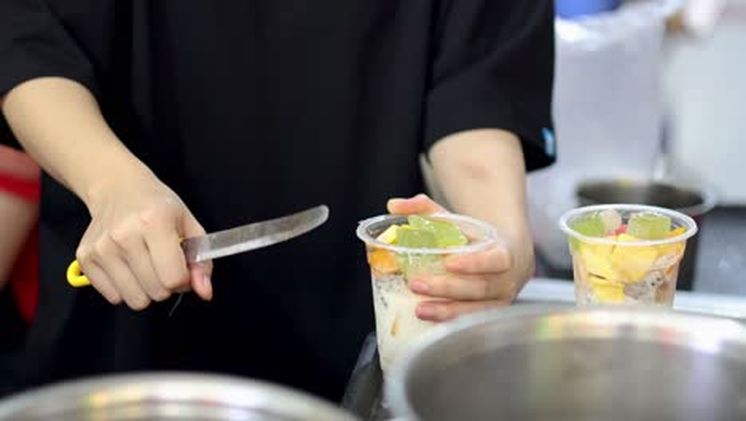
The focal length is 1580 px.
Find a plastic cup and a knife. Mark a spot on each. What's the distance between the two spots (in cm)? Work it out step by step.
Plastic cup: pixel (405, 270), depth ~ 119.2 cm
Knife: pixel (233, 241), depth ~ 113.6 cm
Difference across the image ~ 12.7 cm
Depth difference = 119.2 - 113.6 = 5.6 cm
Distance = sqrt(difference across the image**2 + depth difference**2) = sqrt(12.7**2 + 5.6**2) = 13.9 cm
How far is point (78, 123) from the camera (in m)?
1.328
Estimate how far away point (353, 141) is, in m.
1.507
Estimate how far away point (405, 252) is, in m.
1.179
